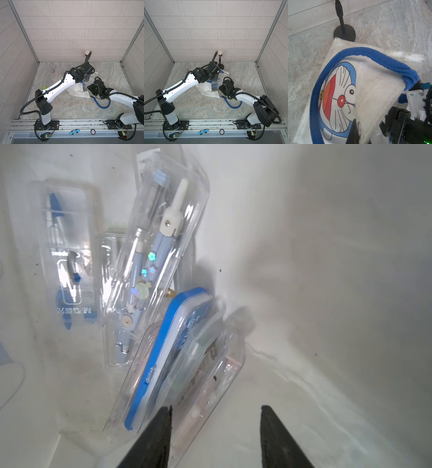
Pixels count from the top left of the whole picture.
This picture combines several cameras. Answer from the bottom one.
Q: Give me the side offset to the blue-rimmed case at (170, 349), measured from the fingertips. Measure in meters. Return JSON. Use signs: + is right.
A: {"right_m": -0.034}
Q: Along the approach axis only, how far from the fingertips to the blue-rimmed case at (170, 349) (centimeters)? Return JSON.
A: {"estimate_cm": 5.3}
